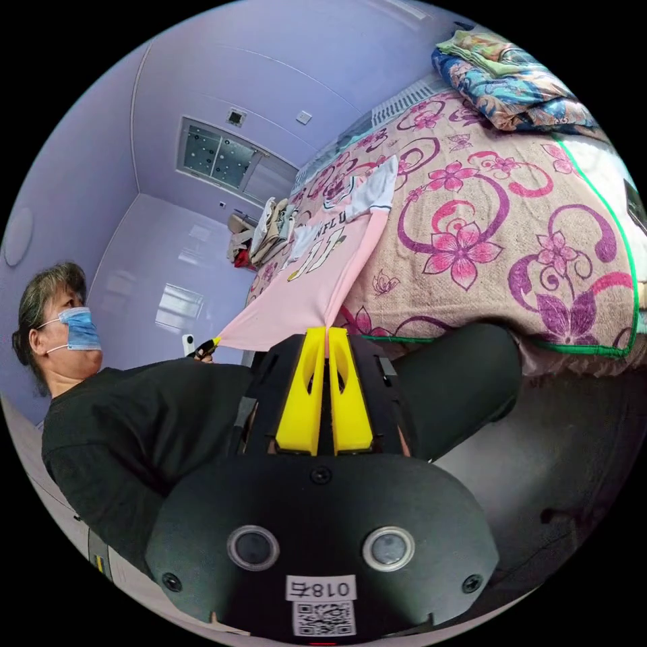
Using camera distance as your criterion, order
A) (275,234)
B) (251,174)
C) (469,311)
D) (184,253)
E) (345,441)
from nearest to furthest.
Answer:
(345,441) < (469,311) < (275,234) < (251,174) < (184,253)

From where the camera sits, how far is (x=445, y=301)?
0.247 metres

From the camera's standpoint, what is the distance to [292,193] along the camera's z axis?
1242 millimetres

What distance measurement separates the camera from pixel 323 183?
79.1 centimetres

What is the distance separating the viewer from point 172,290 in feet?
6.533

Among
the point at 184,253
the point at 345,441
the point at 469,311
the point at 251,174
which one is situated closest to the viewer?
the point at 345,441

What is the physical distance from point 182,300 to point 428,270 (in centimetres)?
276.9

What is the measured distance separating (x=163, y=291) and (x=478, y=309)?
2.929 metres

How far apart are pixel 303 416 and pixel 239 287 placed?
288.0 centimetres

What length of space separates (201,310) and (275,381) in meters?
2.756

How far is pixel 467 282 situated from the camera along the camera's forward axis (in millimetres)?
223

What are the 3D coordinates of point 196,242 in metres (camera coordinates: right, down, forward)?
(-1.840, -1.250, 2.159)

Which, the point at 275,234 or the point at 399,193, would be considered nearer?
the point at 399,193

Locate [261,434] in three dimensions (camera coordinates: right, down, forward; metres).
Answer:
(-0.023, 0.037, 0.060)

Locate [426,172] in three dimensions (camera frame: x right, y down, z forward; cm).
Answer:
(24.3, -38.2, 32.7)

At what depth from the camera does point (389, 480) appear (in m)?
0.042

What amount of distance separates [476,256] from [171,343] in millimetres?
2869

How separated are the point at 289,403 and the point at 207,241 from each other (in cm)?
306.6

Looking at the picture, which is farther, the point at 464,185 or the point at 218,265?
the point at 218,265

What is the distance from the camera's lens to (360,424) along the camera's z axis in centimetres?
6.5

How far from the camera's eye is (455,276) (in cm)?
23.8

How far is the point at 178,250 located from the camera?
6.583 ft
